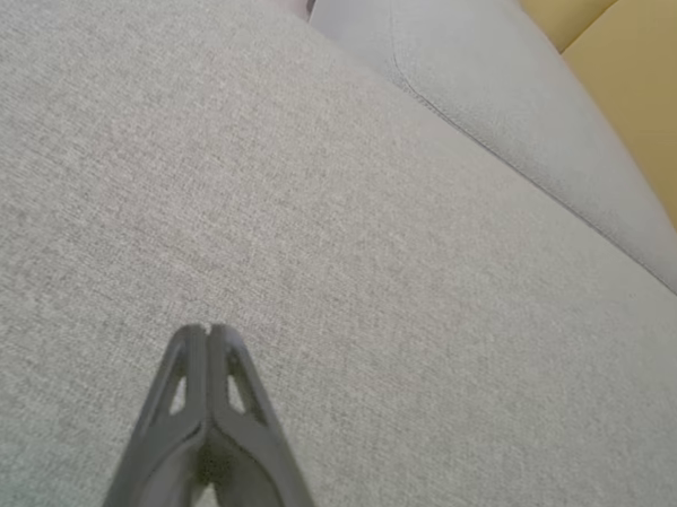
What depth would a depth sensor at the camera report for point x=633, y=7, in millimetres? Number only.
1510
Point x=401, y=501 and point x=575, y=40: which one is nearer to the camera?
point x=401, y=501
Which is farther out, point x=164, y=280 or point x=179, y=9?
point x=179, y=9
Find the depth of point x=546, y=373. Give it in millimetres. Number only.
265
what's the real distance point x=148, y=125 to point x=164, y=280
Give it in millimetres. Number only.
69
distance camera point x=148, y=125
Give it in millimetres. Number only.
199
